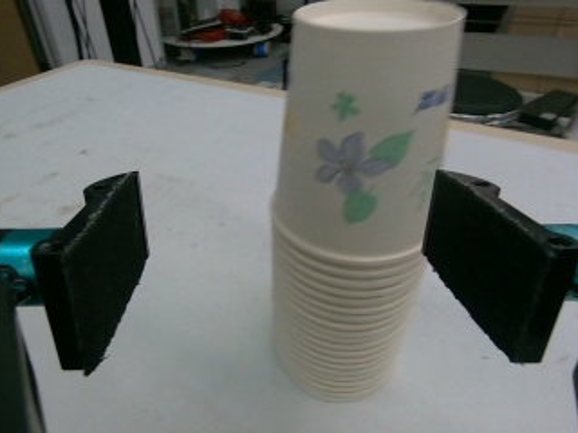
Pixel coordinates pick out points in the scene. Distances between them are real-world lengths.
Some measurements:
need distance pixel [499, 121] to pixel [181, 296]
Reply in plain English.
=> About 43.0 in, straight-line.
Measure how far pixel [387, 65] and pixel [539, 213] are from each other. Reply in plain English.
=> It comes to 11.9 in.
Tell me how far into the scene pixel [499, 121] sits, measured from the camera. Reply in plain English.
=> Close to 43.3 in.
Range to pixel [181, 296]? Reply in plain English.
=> I'd estimate 10.6 in.
